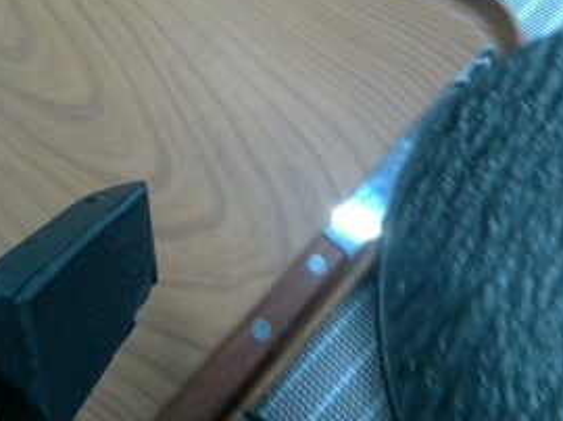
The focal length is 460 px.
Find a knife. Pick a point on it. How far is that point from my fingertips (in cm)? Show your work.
Where the fingertips would meet: pixel (364, 196), depth ~ 11.2 cm
Knife: pixel (211, 394), depth ~ 13.9 cm
Forward = object depth - fingertip depth = 13.9 - 11.2 = 2.7 cm
Right of the fingertips ~ -4.5 cm
Down from the fingertips ~ 6.3 cm
Straight-line distance = sqrt(forward**2 + right**2 + down**2) = sqrt(2.7**2 + (-4.5)**2 + 6.3**2) = 8.2 cm
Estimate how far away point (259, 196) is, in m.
0.171
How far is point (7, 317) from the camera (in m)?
0.056
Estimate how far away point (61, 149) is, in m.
0.182
